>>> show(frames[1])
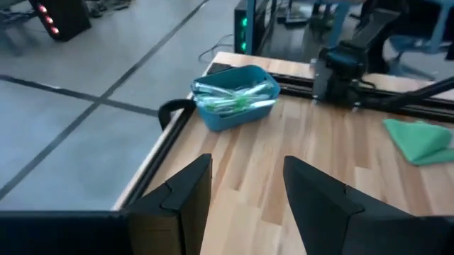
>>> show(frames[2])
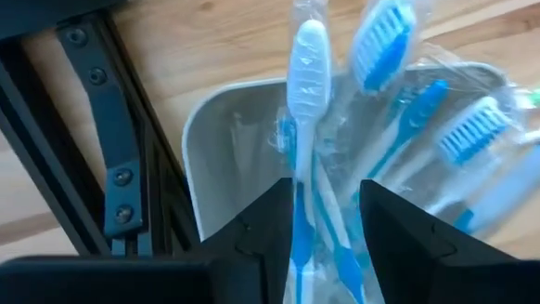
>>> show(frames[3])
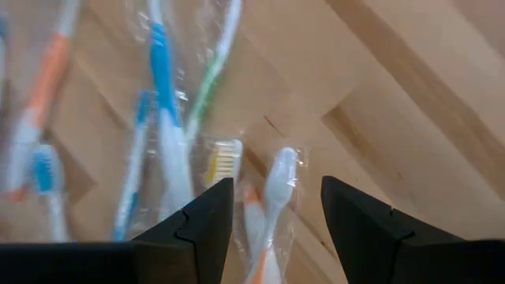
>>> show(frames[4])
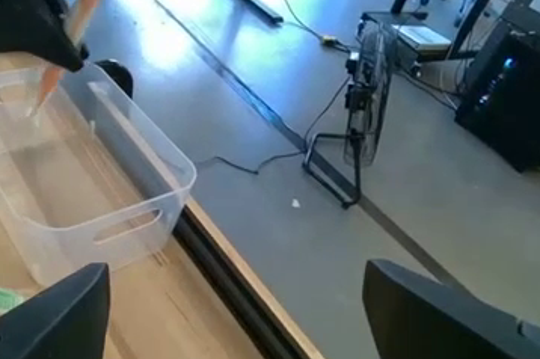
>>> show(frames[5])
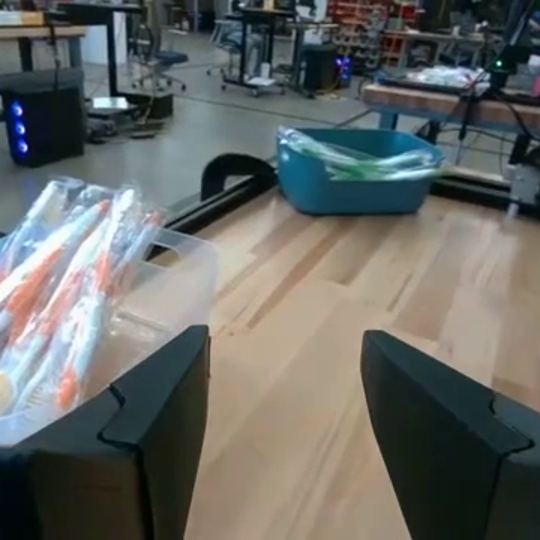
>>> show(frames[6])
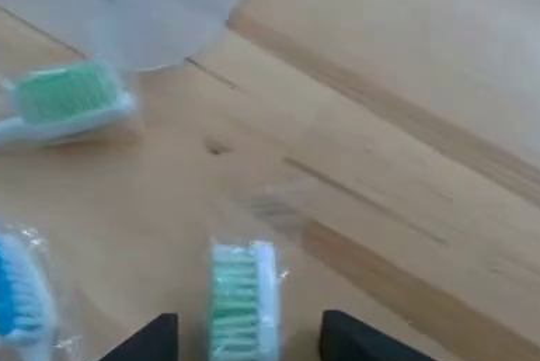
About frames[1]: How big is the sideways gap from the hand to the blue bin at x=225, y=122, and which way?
left: 0.7 inches
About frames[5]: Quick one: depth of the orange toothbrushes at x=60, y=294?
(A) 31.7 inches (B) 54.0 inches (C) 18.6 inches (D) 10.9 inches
D
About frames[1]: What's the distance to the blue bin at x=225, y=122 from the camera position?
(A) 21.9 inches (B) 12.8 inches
A
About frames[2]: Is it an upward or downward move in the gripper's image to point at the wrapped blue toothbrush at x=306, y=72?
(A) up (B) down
A
